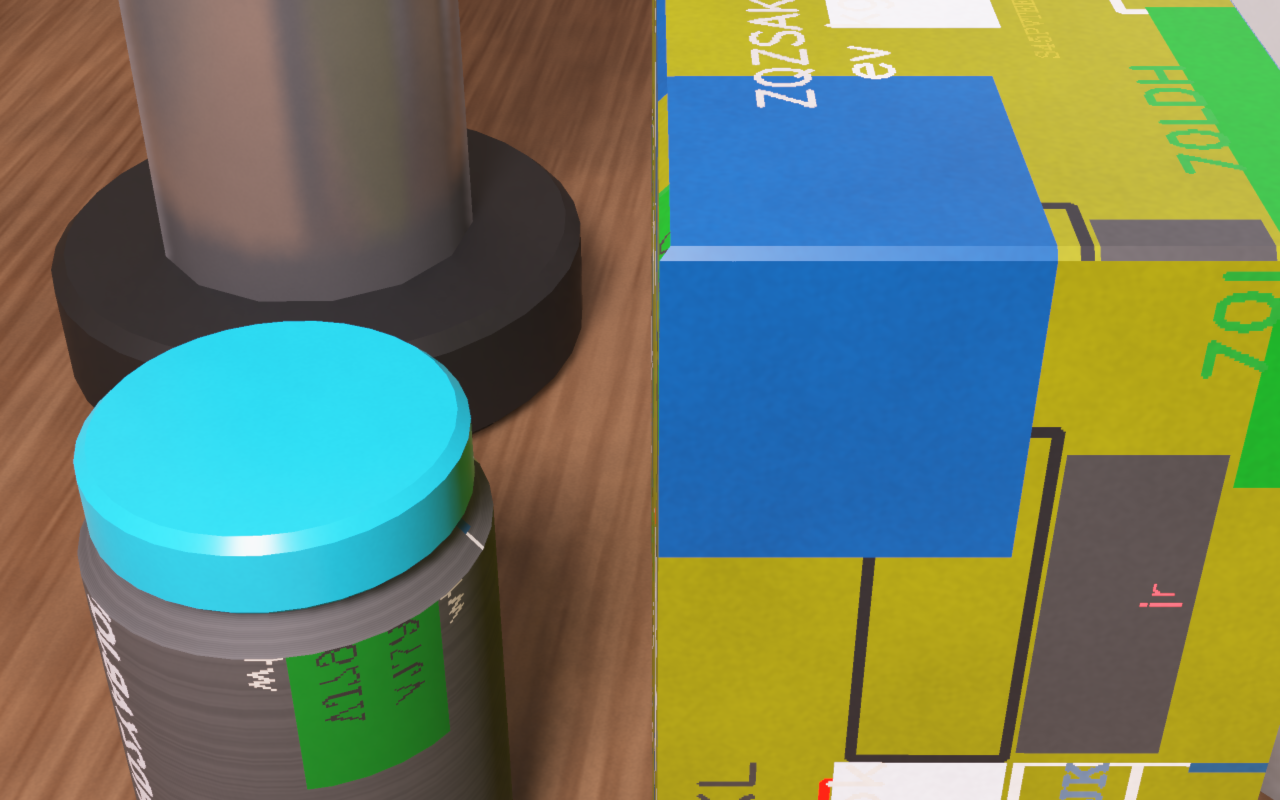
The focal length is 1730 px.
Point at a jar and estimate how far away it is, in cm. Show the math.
Pixel: (295, 571)
Edge pixels: (82, 581), (496, 554)
Apparent size = √((496 − 82)² + (581 − 554)²) = 415 px
True size ≈ 6.5 cm
Distance = focal length × true size ÷ apparent size = 1730 × 6.5 ÷ 415 = 27.1 cm
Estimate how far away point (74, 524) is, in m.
0.425
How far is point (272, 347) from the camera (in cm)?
29.3
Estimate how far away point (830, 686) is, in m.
0.150
